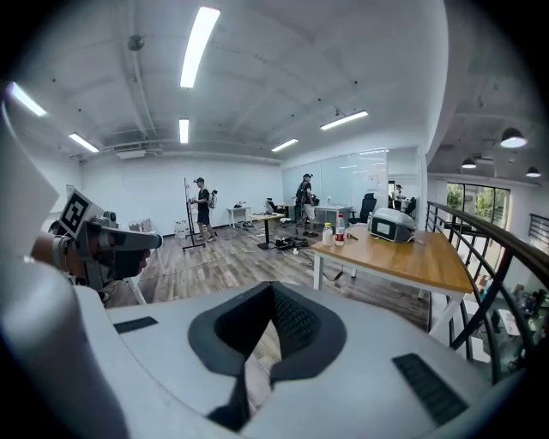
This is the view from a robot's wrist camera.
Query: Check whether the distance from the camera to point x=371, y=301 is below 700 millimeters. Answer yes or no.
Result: no
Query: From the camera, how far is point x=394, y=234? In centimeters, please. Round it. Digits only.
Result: 80
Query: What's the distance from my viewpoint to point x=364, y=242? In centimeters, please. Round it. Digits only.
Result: 91
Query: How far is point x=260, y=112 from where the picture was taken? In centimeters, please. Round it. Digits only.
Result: 341
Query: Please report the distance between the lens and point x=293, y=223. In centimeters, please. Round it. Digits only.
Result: 531
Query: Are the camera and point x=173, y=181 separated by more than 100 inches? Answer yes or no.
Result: yes
